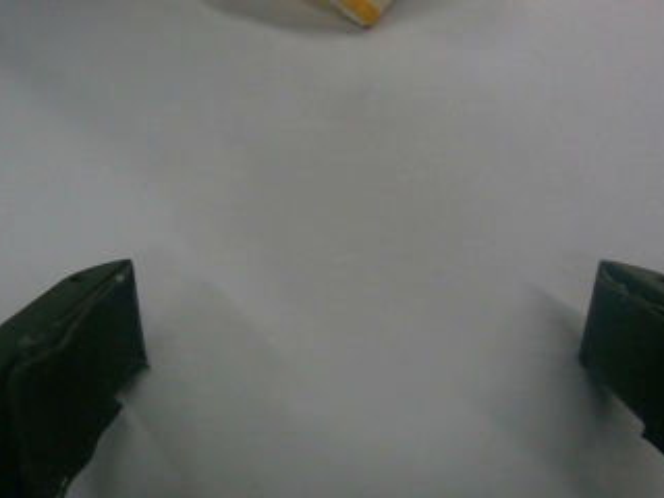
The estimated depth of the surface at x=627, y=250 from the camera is 99 millimeters.
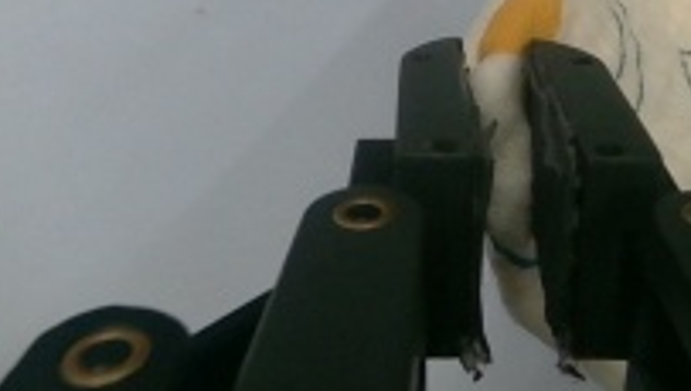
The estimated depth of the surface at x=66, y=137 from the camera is 261 millimeters.
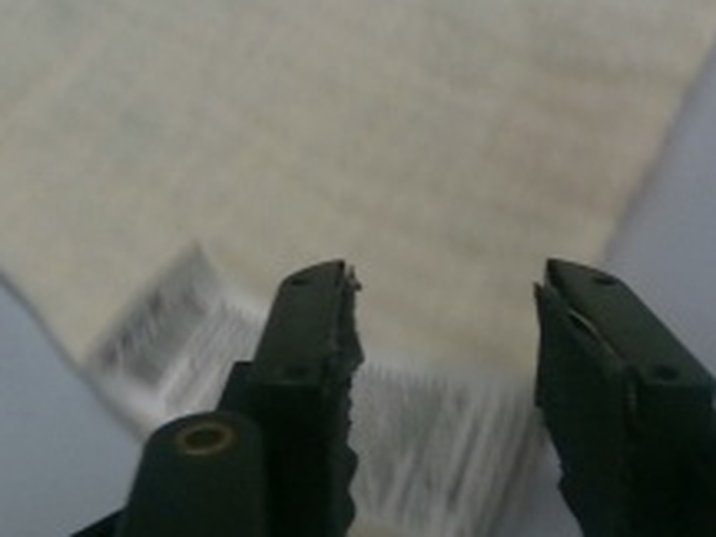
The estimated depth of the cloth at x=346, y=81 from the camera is 171 millimeters.
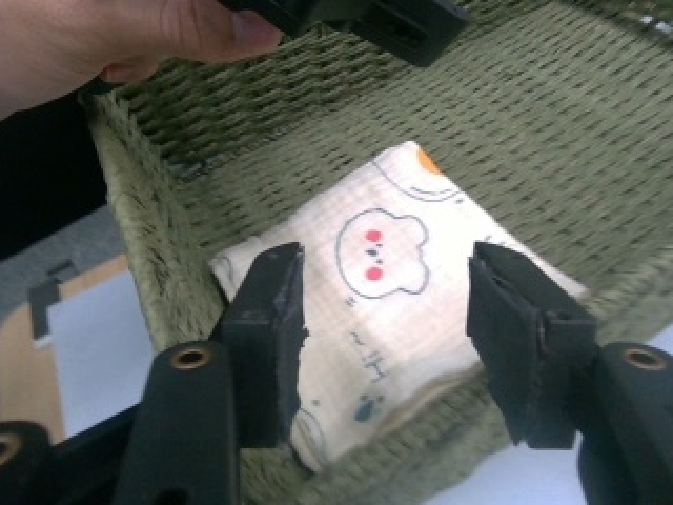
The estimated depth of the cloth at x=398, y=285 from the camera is 228 millimeters.
